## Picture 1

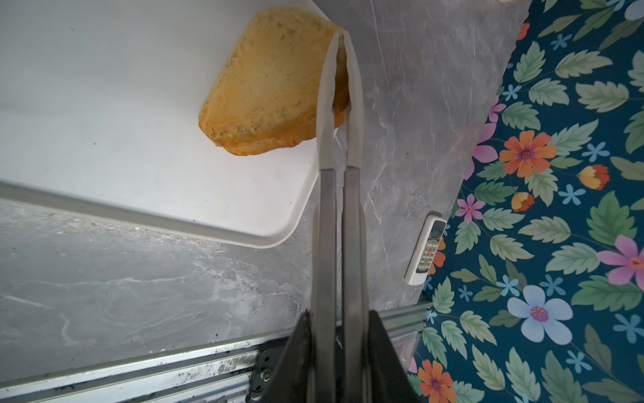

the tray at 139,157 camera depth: 17 centimeters.
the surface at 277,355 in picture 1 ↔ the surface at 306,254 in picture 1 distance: 15 centimeters.
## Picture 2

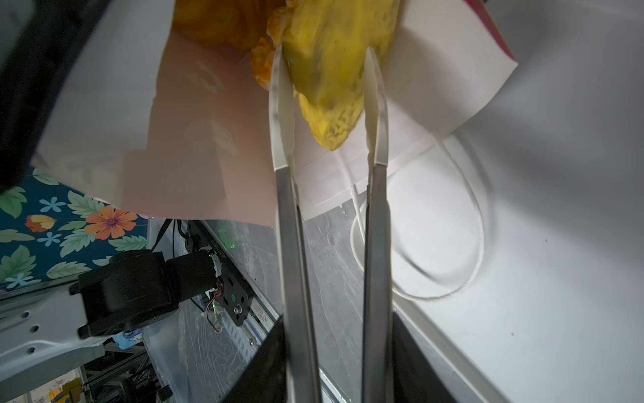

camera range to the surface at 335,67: 12 centimeters.
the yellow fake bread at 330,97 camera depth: 13 centimeters.
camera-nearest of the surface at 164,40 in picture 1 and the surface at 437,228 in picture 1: The surface at 164,40 in picture 1.
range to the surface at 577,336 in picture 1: 36 centimeters.
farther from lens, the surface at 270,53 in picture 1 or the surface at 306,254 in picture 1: The surface at 306,254 in picture 1.
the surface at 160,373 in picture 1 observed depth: 23 centimeters.
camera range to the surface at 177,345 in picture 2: 54 centimeters.
